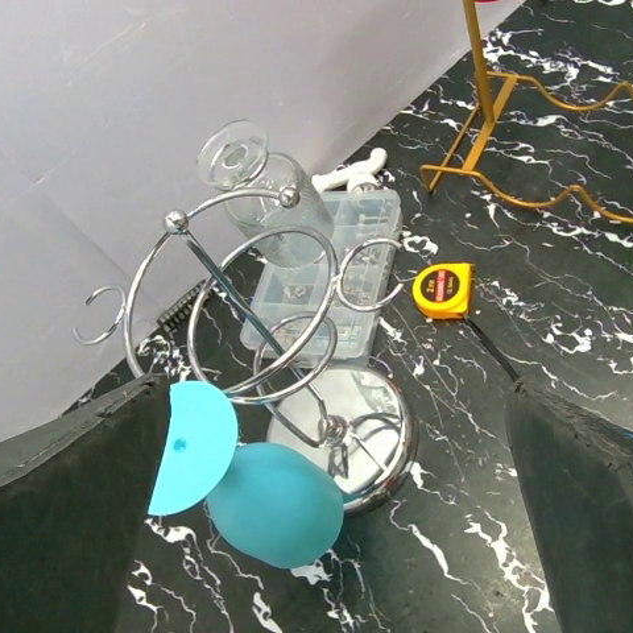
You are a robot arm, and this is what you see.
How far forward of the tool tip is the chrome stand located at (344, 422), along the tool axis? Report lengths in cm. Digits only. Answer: 18.5
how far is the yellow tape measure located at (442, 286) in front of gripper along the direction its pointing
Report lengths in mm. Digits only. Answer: 311
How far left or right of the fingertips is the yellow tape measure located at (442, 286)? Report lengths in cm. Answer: 10.1 to the right
